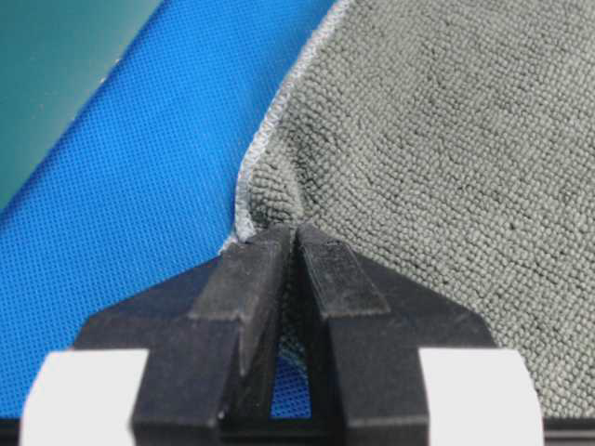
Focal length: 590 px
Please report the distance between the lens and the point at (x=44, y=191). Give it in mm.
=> 158 mm
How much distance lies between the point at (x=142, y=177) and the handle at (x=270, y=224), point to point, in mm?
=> handle not visible
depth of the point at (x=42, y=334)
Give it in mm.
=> 154 mm
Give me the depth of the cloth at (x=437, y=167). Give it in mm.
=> 169 mm
